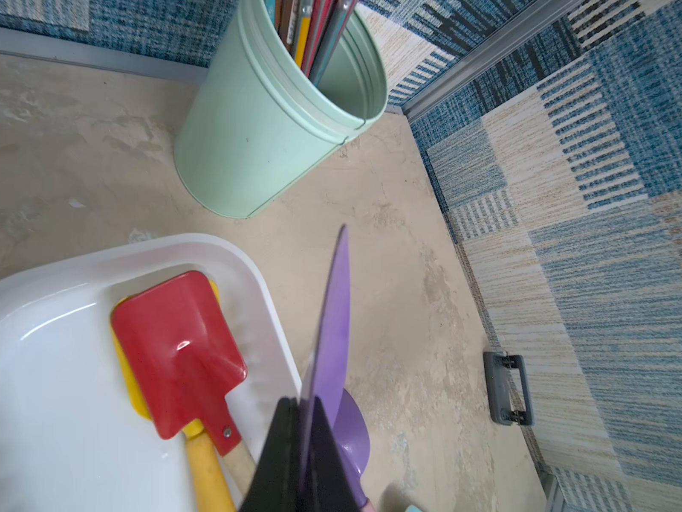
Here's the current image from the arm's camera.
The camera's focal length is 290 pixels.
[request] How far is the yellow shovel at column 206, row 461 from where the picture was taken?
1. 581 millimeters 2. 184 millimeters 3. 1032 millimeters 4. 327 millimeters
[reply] 2. 184 millimeters
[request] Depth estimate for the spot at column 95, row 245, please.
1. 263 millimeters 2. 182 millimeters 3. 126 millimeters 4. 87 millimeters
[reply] 2. 182 millimeters
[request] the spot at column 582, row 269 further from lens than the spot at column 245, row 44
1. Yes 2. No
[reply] 1. Yes
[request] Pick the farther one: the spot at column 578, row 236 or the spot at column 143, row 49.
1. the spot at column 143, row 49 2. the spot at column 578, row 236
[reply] 2. the spot at column 578, row 236
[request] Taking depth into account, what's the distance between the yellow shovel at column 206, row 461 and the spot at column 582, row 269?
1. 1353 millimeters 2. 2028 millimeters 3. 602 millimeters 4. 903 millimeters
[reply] 3. 602 millimeters
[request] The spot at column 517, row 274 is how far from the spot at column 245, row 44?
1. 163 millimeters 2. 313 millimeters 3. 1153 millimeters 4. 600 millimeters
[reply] 4. 600 millimeters
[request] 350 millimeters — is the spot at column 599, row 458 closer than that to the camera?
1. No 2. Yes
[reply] 1. No
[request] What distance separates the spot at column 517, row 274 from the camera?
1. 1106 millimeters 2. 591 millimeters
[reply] 2. 591 millimeters
